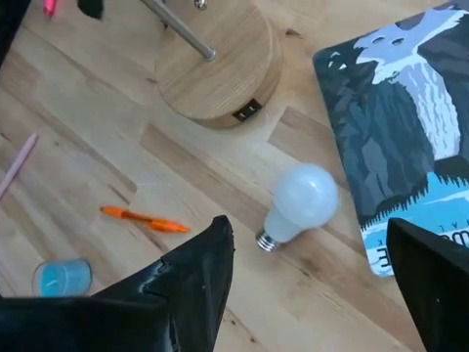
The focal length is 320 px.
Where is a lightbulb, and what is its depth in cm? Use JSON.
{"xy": [302, 210], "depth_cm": 25.7}
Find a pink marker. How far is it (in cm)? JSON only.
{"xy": [28, 146], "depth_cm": 45.8}
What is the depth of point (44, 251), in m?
0.422
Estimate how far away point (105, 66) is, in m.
0.422
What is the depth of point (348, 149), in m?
0.287
